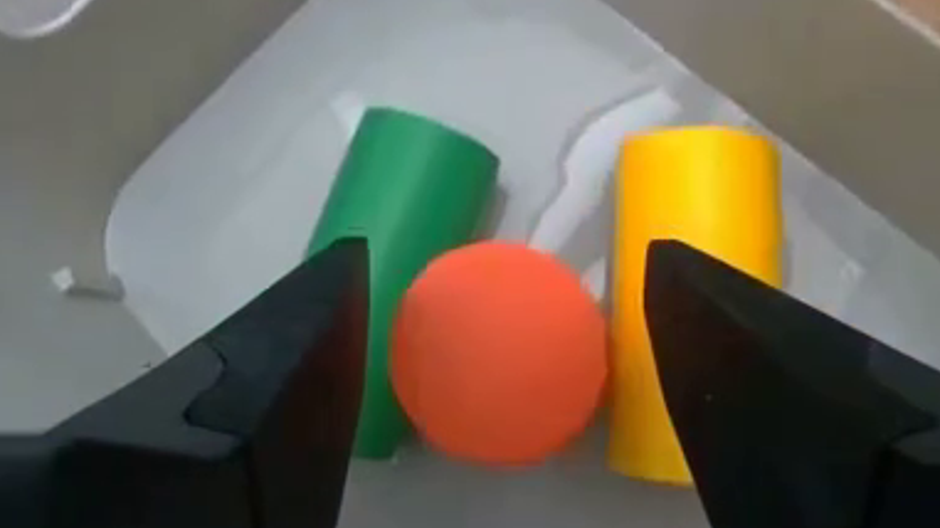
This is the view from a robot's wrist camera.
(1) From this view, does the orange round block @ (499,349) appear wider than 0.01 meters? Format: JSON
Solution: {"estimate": true}
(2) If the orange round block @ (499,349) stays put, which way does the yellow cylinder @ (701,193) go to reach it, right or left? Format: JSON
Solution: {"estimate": "left"}
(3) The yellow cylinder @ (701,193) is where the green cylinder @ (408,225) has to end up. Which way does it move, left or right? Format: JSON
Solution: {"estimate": "right"}
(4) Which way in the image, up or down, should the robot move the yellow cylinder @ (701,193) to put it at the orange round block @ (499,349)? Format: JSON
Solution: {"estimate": "down"}
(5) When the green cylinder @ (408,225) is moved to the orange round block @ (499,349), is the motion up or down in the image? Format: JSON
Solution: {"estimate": "down"}
